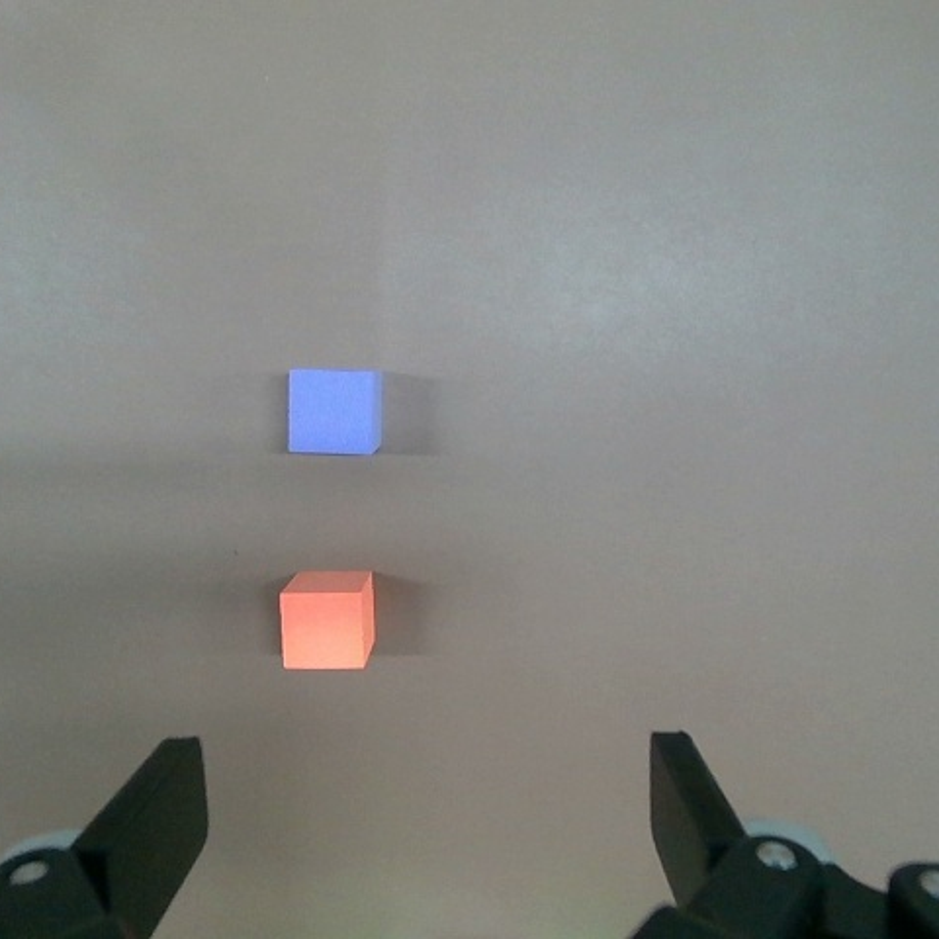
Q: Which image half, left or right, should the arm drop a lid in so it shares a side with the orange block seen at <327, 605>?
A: left
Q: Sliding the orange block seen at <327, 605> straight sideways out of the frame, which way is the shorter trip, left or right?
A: left
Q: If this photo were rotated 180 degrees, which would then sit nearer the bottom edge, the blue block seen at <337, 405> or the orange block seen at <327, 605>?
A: the blue block
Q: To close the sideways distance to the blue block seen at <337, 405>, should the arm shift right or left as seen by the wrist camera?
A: left
